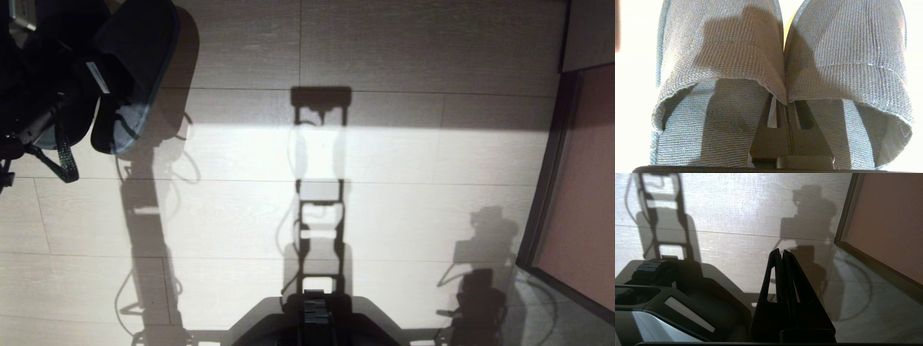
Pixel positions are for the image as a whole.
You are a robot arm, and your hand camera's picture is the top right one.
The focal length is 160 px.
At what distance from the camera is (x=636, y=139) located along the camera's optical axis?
1.027ft

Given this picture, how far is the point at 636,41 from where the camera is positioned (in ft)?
0.942

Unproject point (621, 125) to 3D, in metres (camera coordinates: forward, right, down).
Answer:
(0.314, -0.303, 0.080)

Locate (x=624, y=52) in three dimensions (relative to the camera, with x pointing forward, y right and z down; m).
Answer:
(0.292, -0.275, -0.065)

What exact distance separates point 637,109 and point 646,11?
0.185m

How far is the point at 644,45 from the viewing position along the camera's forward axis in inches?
11.31

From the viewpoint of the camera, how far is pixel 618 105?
310 mm

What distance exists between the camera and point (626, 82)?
0.993 ft

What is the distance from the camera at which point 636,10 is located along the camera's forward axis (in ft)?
0.913

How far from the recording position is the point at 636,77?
299mm

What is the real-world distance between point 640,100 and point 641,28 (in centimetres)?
13.7

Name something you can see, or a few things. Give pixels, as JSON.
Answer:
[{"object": "slippers", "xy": [718, 48]}]

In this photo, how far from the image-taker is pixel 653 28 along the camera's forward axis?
0.281m
